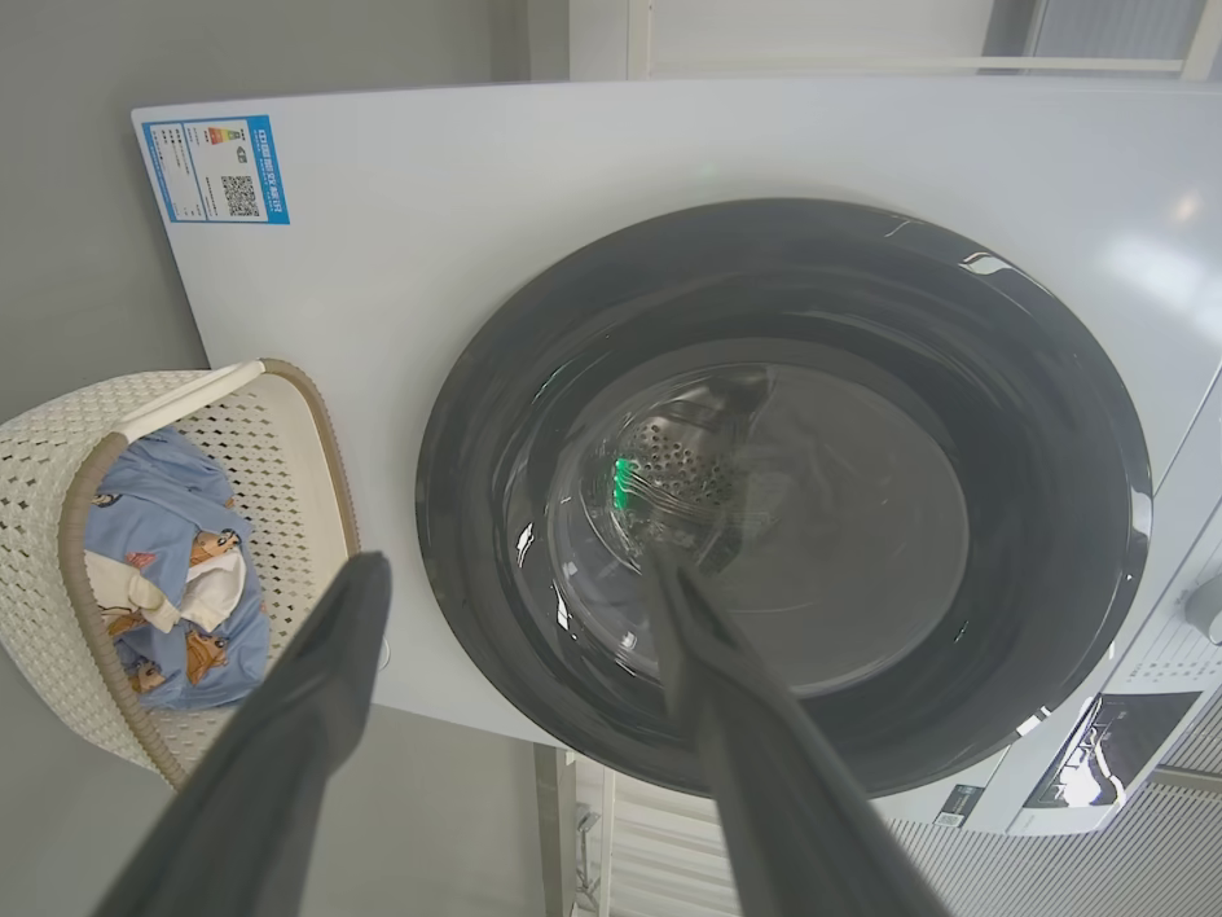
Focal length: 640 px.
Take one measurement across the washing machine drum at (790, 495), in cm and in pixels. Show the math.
Actual size ≈ 43.6 cm
Edges: (417, 488), (1146, 503)
Size in the image = sqrt((1146 - 417)^2 + (503 - 488)^2) = 729 px
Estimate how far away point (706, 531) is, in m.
0.512
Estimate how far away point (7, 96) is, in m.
0.358
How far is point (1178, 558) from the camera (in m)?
0.379
